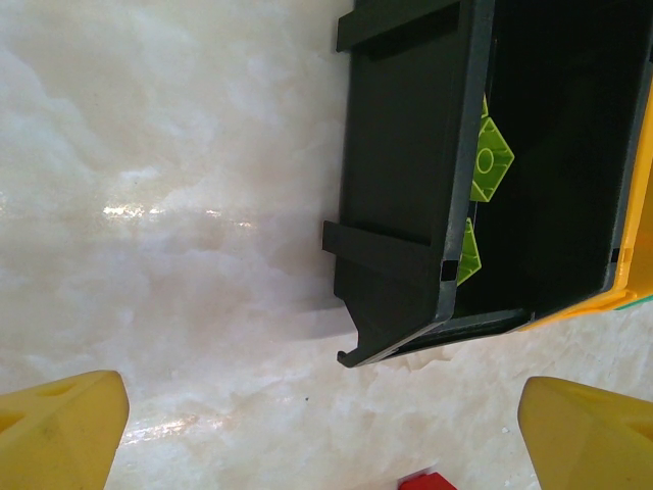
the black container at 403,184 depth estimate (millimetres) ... 152
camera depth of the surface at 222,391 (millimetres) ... 185
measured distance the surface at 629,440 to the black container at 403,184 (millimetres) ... 106
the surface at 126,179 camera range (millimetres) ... 149
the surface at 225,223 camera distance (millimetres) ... 172
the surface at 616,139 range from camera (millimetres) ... 183
